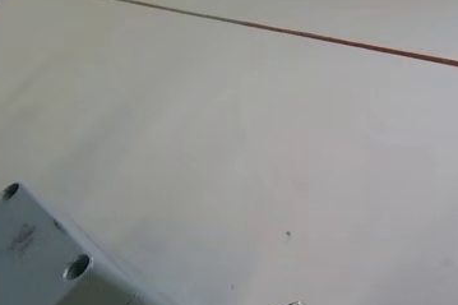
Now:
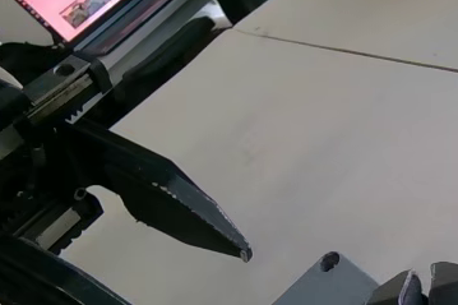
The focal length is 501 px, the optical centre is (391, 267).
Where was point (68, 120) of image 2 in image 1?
out of view
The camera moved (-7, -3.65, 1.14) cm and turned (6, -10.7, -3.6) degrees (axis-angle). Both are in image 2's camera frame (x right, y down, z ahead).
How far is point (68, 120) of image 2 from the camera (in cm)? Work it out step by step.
Same point in image 1: out of view, so can't triangulate
Depth by eye ≈ 17.3 cm
